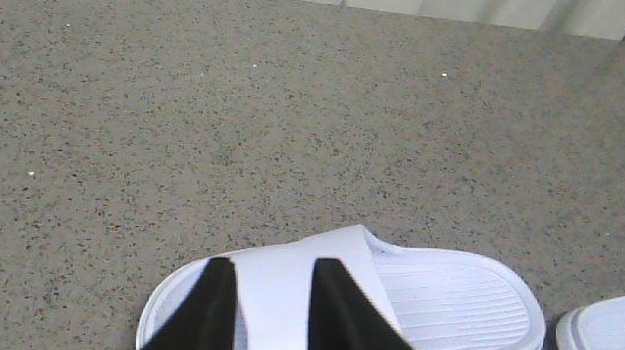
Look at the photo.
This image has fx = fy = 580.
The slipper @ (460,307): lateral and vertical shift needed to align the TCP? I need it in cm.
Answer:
Right: 10.7 centimetres, then down: 13.7 centimetres.
